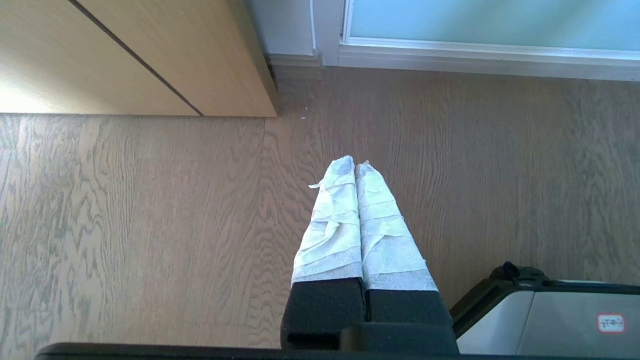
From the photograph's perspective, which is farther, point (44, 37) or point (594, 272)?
point (594, 272)

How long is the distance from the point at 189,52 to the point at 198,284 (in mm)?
434

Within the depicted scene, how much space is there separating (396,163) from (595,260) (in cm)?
44.7

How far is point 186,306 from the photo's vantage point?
635 millimetres

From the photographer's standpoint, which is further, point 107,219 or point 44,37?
point 107,219

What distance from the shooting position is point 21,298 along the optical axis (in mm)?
644

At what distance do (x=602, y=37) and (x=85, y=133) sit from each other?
101.6cm

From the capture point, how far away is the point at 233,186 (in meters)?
0.666

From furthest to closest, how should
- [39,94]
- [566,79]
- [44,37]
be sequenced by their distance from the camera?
1. [566,79]
2. [39,94]
3. [44,37]

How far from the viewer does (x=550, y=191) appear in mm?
676

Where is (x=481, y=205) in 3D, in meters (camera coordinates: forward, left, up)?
(0.673, -0.333, -0.044)

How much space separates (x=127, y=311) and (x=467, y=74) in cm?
85.7

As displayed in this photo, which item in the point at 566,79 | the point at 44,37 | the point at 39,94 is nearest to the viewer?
the point at 44,37

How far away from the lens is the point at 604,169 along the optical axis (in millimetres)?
680

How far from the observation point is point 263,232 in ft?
2.148

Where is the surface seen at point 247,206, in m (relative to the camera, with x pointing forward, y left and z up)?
(0.661, 0.148, -0.044)

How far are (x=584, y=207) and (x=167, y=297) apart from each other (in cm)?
86.7

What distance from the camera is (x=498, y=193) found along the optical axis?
67.6 cm

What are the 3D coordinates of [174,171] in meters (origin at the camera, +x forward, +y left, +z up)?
(0.665, 0.299, 0.026)

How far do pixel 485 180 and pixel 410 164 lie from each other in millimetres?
160

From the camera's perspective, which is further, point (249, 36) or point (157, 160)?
point (157, 160)

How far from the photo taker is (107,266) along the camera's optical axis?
0.646 meters

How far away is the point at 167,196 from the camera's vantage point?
65.8cm
